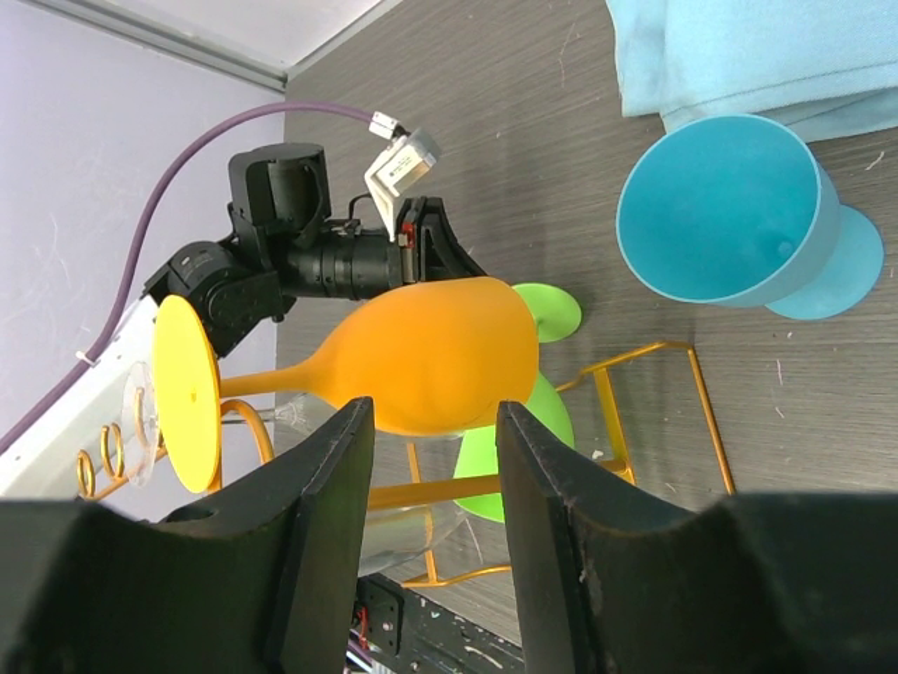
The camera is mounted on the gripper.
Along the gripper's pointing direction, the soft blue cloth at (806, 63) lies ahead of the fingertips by 240 millimeters.
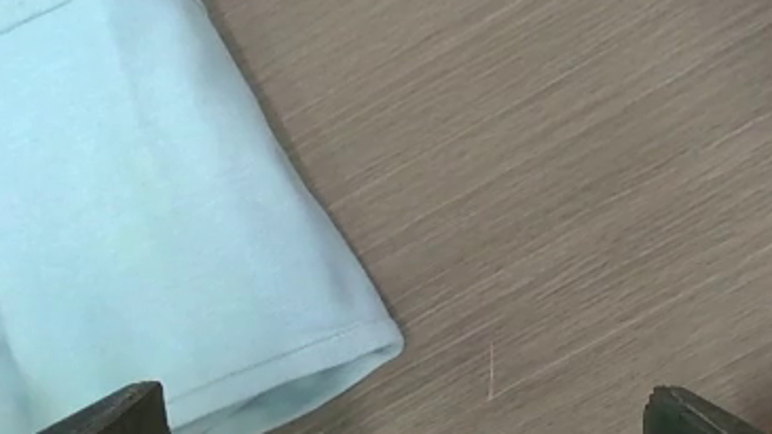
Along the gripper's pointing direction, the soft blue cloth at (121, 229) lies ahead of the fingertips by 200 millimeters.
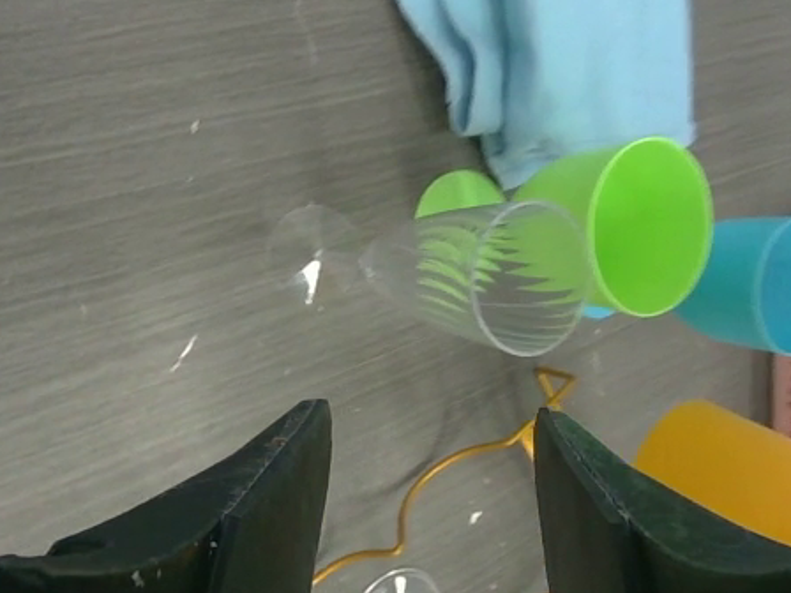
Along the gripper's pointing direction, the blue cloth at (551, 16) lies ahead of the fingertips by 332 millimeters.
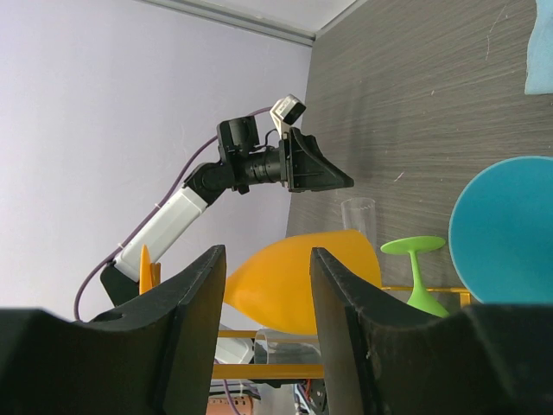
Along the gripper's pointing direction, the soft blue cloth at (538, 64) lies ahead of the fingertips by 209 millimeters.
